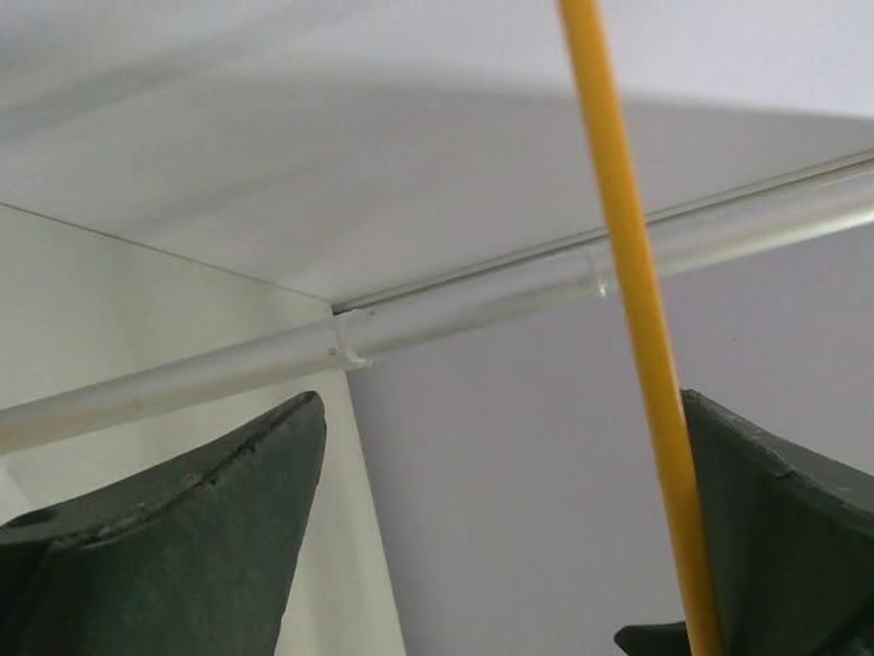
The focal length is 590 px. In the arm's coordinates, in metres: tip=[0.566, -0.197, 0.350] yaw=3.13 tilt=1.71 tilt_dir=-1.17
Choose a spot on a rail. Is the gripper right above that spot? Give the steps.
Rail: at (467, 306)
Where the gripper would land: left of the image
Error right in the image: about 0.016 m
Error up in the image: about 0.111 m
Image right, in the arm's axes = (cos(yaw), sin(yaw)) = (cos(3.13), sin(3.13)) = (-1.000, 0.012)
Image up, in the arm's axes = (-sin(yaw), cos(yaw)) = (-0.012, -1.000)
Move = error right * image right + error up * image up = 0.016 * (-1.000, 0.012) + 0.111 * (-0.012, -1.000) = (-0.017, -0.111) m
New position = tip + move = (0.566, -0.197) + (-0.017, -0.111) = (0.549, -0.308) m
Length of the move = sqrt((-0.017)^2 + (-0.111)^2) = 0.112 m
Lined up (within 0.02 m)? 0.112 >= 0.02, so no
